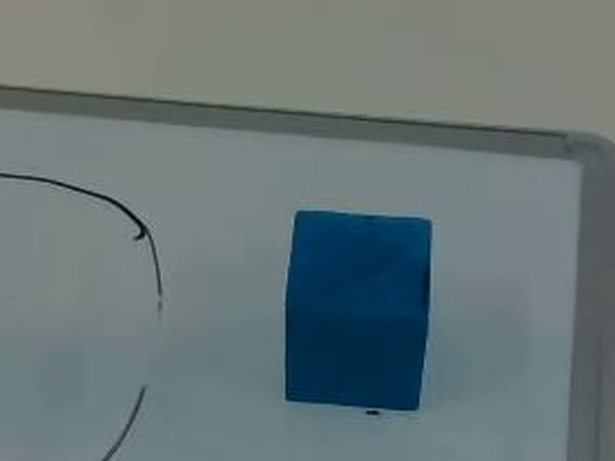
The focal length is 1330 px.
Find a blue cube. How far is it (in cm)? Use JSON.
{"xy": [359, 271], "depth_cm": 45.4}
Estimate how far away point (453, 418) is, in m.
0.476
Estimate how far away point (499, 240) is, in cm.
53.5
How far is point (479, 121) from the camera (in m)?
0.592
